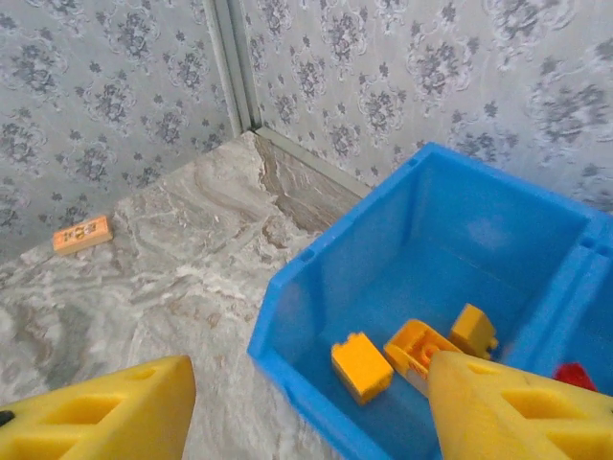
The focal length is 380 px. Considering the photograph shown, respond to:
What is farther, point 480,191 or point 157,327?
point 157,327

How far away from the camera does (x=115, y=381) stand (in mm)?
75

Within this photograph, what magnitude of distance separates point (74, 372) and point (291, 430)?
205mm

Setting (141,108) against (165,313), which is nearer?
(165,313)

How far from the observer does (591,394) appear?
68 mm

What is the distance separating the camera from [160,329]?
359mm

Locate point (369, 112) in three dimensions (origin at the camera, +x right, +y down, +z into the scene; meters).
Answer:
(0.070, -0.134, 0.426)

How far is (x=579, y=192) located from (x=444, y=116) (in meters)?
0.131

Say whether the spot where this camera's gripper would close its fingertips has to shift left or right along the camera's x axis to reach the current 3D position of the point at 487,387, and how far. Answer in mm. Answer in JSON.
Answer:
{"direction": "right", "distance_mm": 33}

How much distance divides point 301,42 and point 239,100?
0.170 metres

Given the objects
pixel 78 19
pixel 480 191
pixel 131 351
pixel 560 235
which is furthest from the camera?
pixel 78 19

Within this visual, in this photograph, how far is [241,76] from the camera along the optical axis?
1.839 ft

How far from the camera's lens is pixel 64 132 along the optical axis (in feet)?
1.488

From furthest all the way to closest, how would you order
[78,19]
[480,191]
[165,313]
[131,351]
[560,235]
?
[78,19], [165,313], [131,351], [480,191], [560,235]

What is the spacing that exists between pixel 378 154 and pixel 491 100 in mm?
157

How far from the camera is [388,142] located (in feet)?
1.410

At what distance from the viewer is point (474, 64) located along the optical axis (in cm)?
30.8

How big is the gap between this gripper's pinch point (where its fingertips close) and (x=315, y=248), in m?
0.178

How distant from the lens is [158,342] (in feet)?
1.148

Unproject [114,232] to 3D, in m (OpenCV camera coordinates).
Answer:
(-0.234, 0.002, 0.450)

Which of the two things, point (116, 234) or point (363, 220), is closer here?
point (363, 220)

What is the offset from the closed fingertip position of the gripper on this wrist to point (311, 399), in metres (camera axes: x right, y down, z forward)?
(0.002, 0.080, 0.161)

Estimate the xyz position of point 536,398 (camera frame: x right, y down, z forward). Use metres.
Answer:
(0.044, 0.032, 0.071)

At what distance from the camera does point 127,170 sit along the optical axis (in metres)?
0.537

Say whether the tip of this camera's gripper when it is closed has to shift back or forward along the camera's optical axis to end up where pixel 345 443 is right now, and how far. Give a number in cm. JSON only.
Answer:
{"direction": "forward", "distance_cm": 14.8}

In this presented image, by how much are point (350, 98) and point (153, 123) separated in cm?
28.3

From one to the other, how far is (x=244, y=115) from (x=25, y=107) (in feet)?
0.949
